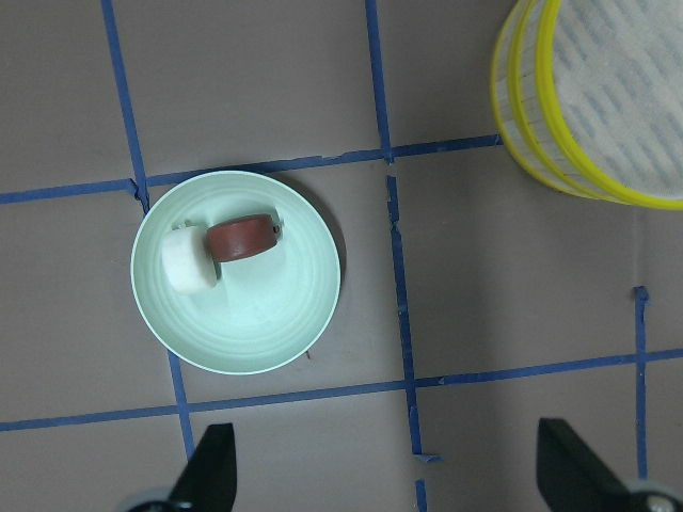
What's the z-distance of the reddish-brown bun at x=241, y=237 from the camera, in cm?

44.8

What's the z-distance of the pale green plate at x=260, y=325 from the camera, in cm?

50.6

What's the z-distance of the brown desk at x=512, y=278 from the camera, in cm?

50.0

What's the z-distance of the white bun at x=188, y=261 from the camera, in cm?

45.4

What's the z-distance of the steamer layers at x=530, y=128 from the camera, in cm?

39.3

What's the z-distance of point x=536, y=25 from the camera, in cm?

35.6

